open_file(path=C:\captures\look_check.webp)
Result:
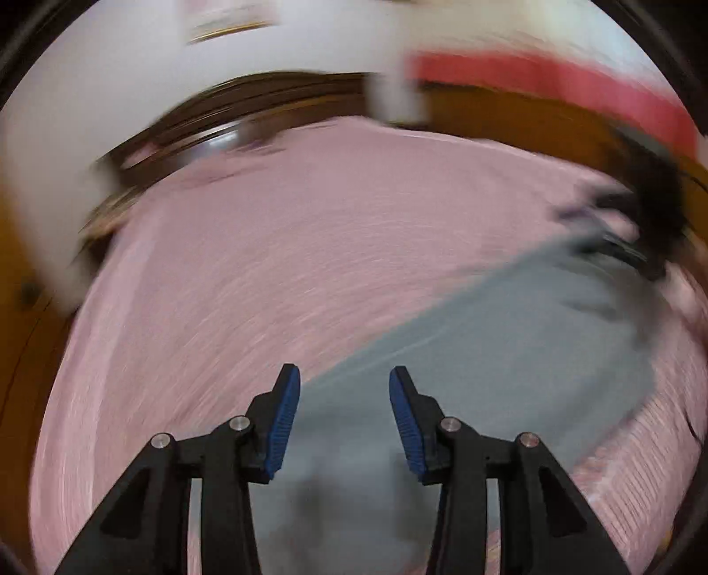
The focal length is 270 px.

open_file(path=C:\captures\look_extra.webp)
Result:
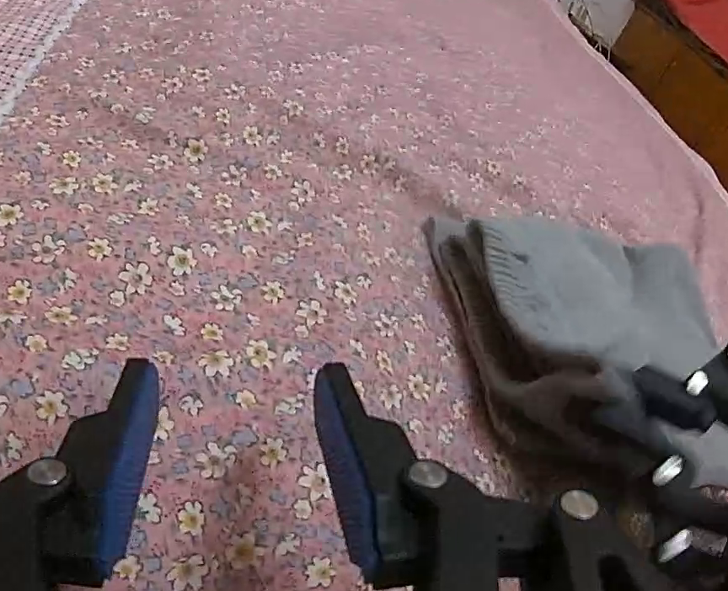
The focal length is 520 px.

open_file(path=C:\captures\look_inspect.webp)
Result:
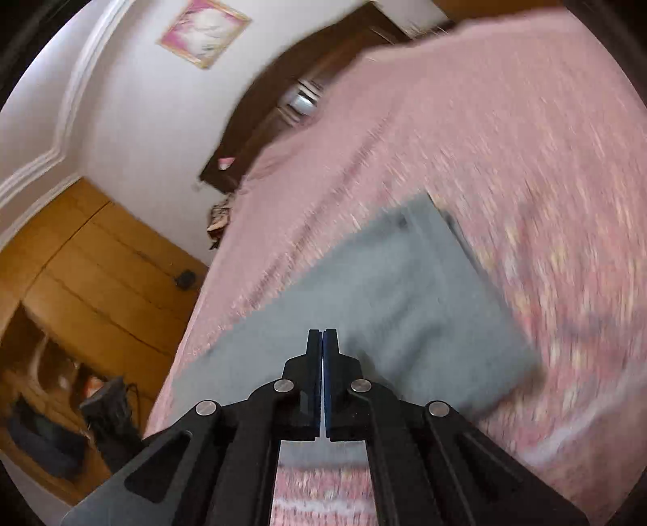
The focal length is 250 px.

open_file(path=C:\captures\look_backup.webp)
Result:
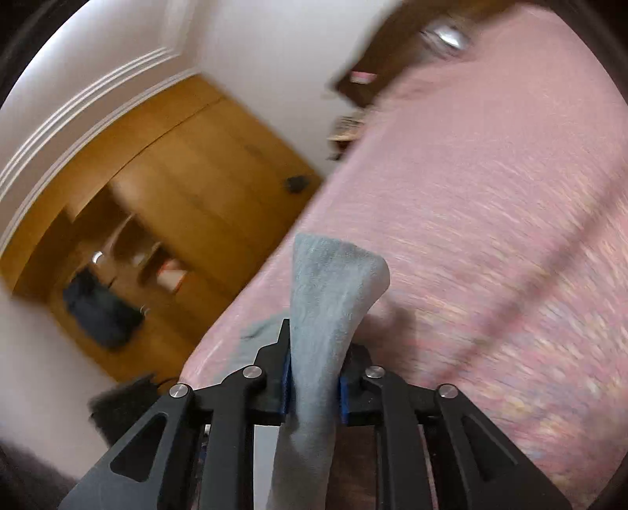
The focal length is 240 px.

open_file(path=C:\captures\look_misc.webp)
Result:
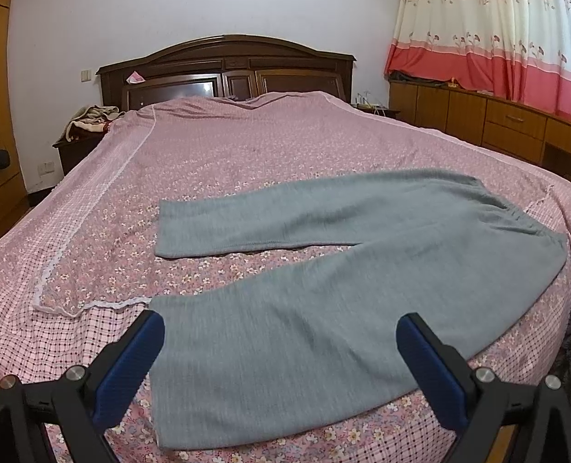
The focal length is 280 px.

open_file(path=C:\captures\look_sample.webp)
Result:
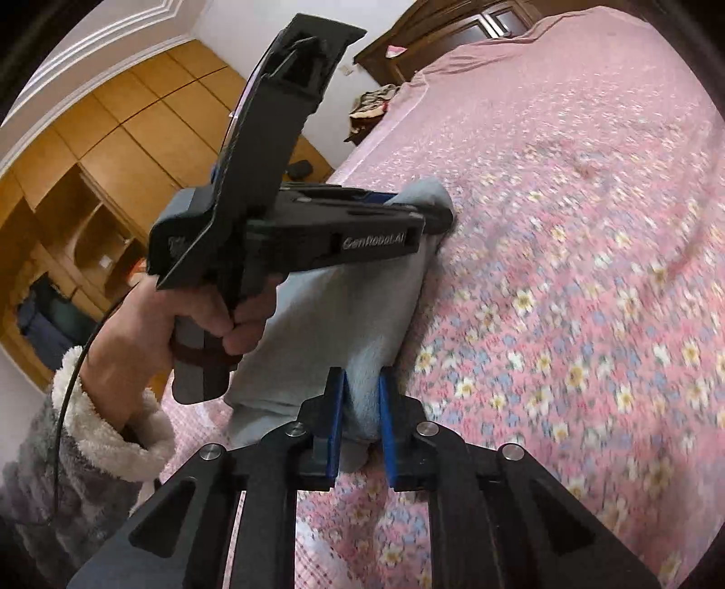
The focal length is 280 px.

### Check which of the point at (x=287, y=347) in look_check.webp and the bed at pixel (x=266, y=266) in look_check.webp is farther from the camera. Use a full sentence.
Between the point at (x=287, y=347) in look_check.webp and the bed at pixel (x=266, y=266) in look_check.webp, the object deeper in the scene is the bed at pixel (x=266, y=266) in look_check.webp.

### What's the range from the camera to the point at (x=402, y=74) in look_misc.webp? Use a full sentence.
Seen from the camera, the point at (x=402, y=74) in look_misc.webp lies at a depth of 247.0 cm.

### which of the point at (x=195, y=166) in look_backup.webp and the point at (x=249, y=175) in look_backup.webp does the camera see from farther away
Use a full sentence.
When the point at (x=195, y=166) in look_backup.webp and the point at (x=249, y=175) in look_backup.webp are compared by camera distance, the farther is the point at (x=249, y=175) in look_backup.webp.

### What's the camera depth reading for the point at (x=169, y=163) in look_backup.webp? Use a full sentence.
The z-distance from the camera to the point at (x=169, y=163) in look_backup.webp is 157.8 cm.

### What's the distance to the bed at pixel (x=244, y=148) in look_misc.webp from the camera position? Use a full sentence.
Looking through the camera, the bed at pixel (x=244, y=148) in look_misc.webp is about 72.8 cm away.

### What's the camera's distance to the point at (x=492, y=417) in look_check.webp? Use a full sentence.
In camera coordinates, the point at (x=492, y=417) in look_check.webp has a depth of 14.2 cm.

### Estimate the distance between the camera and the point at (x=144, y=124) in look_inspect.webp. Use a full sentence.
The point at (x=144, y=124) in look_inspect.webp appears at a camera distance of 165.6 cm.

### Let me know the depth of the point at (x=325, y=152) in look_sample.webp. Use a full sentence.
The camera is separated from the point at (x=325, y=152) in look_sample.webp by 227.5 cm.

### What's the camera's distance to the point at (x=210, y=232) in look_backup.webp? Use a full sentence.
The point at (x=210, y=232) in look_backup.webp lies at roughly 171.8 cm from the camera.

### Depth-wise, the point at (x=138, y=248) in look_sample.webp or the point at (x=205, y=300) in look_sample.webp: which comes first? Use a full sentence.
In the comparison between the point at (x=138, y=248) in look_sample.webp and the point at (x=205, y=300) in look_sample.webp, the closer to the camera is the point at (x=205, y=300) in look_sample.webp.

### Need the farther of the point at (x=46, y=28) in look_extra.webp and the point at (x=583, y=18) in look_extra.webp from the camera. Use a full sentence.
From the camera's viewpoint, the farther of the point at (x=46, y=28) in look_extra.webp and the point at (x=583, y=18) in look_extra.webp is the point at (x=583, y=18) in look_extra.webp.

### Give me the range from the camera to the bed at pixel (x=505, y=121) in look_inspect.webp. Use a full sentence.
Looking through the camera, the bed at pixel (x=505, y=121) in look_inspect.webp is about 15.1 cm away.

